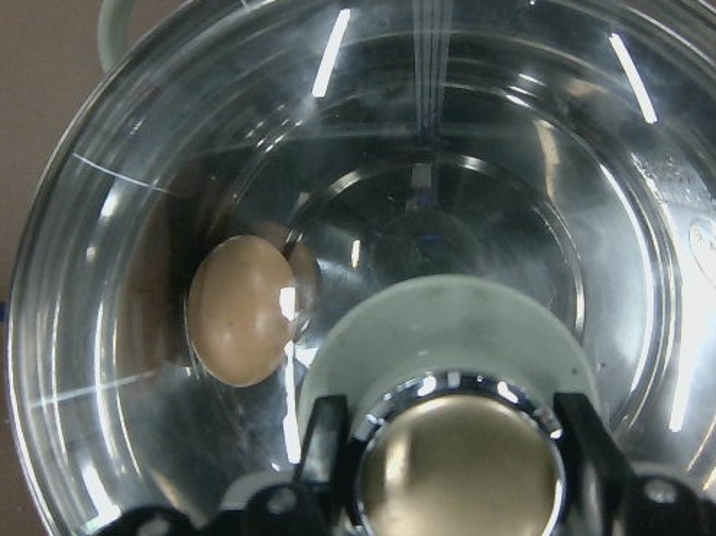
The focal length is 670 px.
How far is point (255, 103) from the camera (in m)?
0.217
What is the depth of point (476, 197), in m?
0.278
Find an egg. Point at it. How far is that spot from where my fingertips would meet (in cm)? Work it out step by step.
Where the fingertips would meet: at (448, 431), depth ≈ 16.0 cm
Egg: at (243, 294), depth ≈ 25.3 cm
Ahead = object depth - fingertip depth = 25.3 - 16.0 = 9.3 cm
Right of the fingertips ≈ -7.0 cm
Down from the fingertips ≈ -1.8 cm
Total distance = √(ahead² + right² + down²) = √(9.3² + (-7.0)² + (-1.8)²) = 11.8 cm
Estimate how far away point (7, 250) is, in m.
0.331
